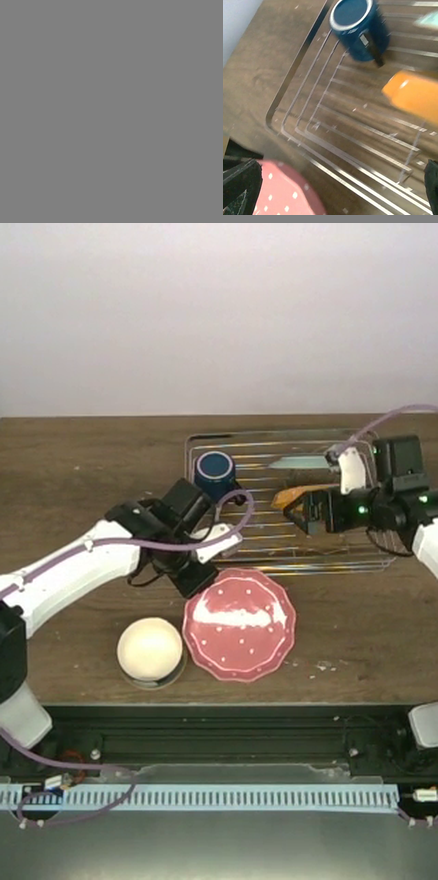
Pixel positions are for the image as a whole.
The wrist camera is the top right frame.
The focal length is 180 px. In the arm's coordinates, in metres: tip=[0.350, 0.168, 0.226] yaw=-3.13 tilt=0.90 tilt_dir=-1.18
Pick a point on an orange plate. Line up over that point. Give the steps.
Orange plate: pixel (435, 105)
Spot straight below the gripper: (399, 175)
Offset right in the picture ≈ 0.052 m
Offset up in the picture ≈ 0.041 m
Picture right, in the arm's axes = (cos(yaw), sin(yaw)) = (cos(-3.13), sin(-3.13)) = (-1.000, -0.012)
Picture up, in the arm's axes = (-sin(yaw), cos(yaw)) = (0.012, -1.000)
Move = offset right × picture right + offset up × picture up = 0.052 × (-1.000, -0.012) + 0.041 × (0.012, -1.000) = (-0.052, -0.042) m
New position = tip + move = (0.350, 0.168) + (-0.052, -0.042) = (0.298, 0.126) m
Length of the move = √((-0.052)² + (-0.042)²) = 0.067 m
Lined up to begin with (within 0.02 m)? 0.067 ≥ 0.02, so no
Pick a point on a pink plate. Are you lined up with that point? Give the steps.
Pink plate: pixel (283, 193)
Spot straight below the gripper: (399, 175)
Offset right in the picture ≈ -0.149 m
Offset up in the picture ≈ -0.026 m
Picture right, in the arm's axes = (cos(yaw), sin(yaw)) = (cos(-3.13), sin(-3.13)) = (-1.000, -0.012)
Picture up, in the arm's axes = (-sin(yaw), cos(yaw)) = (0.012, -1.000)
Move = offset right × picture right + offset up × picture up = -0.149 × (-1.000, -0.012) + (-0.026) × (0.012, -1.000) = (0.149, 0.028) m
New position = tip + move = (0.350, 0.168) + (0.149, 0.028) = (0.499, 0.196) m
Length of the move = √(0.149² + 0.028²) = 0.152 m
Lined up (within 0.02 m)? 0.152 ≥ 0.02, so no
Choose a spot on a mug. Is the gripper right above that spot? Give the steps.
Mug: pixel (359, 29)
Spot straight below the gripper: (399, 175)
Offset right in the picture ≈ -0.019 m
Offset up in the picture ≈ 0.199 m
Picture right, in the arm's axes = (cos(yaw), sin(yaw)) = (cos(-3.13), sin(-3.13)) = (-1.000, -0.012)
Picture up, in the arm's axes = (-sin(yaw), cos(yaw)) = (0.012, -1.000)
Move = offset right × picture right + offset up × picture up = -0.019 × (-1.000, -0.012) + 0.199 × (0.012, -1.000) = (0.021, -0.199) m
New position = tip + move = (0.350, 0.168) + (0.021, -0.199) = (0.371, -0.031) m
Length of the move = √(0.021² + (-0.199)²) = 0.200 m
Lined up (within 0.02 m)? 0.200 ≥ 0.02, so no
